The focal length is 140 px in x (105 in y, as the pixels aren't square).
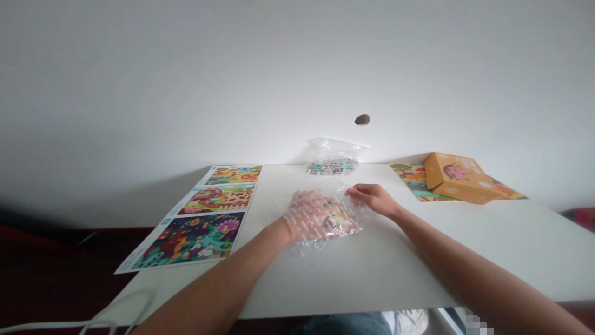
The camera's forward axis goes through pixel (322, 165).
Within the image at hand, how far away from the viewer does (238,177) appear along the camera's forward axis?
462 millimetres

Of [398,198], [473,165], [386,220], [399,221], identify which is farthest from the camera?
[473,165]

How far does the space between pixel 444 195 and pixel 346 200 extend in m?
0.30

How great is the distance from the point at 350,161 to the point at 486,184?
0.36m

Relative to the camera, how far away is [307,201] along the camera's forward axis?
0.30 metres

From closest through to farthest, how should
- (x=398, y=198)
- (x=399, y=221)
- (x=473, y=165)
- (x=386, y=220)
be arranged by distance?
(x=399, y=221), (x=386, y=220), (x=398, y=198), (x=473, y=165)

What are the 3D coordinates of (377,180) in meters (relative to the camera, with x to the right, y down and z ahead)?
(0.174, 0.065, 0.458)

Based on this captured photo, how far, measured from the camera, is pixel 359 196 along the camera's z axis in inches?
11.83

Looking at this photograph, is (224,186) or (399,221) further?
(224,186)

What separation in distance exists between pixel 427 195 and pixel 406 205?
83 mm

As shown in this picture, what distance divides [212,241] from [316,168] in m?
0.34

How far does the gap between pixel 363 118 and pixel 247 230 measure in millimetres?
476

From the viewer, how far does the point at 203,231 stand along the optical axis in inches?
11.94

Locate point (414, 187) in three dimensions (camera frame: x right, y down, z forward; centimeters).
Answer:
(27.7, 8.8, 43.4)

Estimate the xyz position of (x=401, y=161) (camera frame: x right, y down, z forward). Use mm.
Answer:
(307, -20, 558)

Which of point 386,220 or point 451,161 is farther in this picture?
point 451,161

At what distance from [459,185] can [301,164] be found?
1.523 ft

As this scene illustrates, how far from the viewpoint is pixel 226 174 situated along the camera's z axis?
477 millimetres

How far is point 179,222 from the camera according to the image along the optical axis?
0.32 m

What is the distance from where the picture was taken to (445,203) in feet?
1.25

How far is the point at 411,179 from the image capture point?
46.8 cm

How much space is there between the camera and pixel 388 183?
1.475ft

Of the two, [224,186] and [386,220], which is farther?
[224,186]
